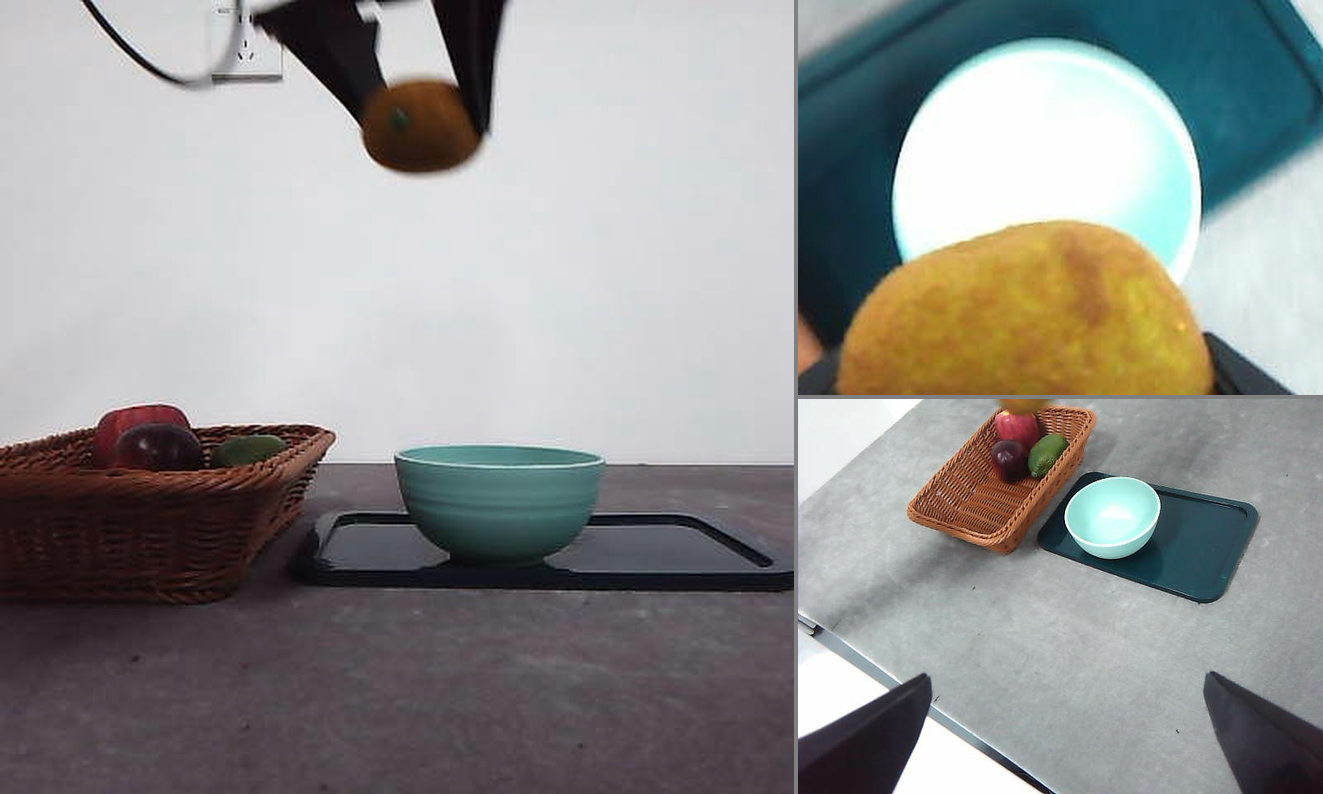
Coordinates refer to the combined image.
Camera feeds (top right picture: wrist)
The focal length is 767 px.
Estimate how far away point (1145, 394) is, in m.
0.096
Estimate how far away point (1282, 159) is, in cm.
36.4
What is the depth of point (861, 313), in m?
0.105
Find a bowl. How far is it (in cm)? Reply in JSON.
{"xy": [1046, 156], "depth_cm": 34.8}
